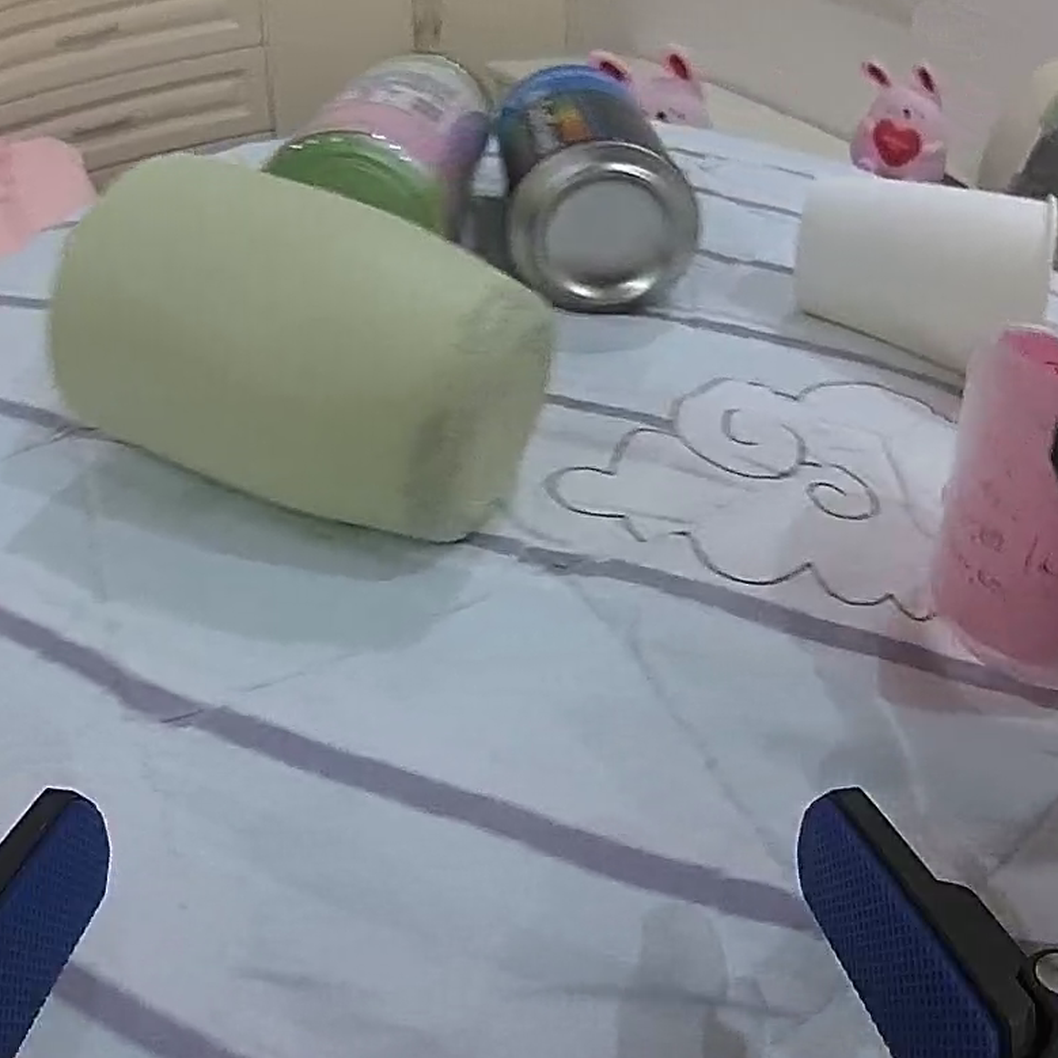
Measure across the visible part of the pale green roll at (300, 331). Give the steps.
True size ~ 6.9 cm
Edges: (244, 491), (348, 200)
Size in the image = sqrt((348 - 244)**2 + (491 - 200)**2) = 309 px
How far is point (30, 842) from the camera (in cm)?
9.0
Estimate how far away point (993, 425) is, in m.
0.135
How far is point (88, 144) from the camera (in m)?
1.611
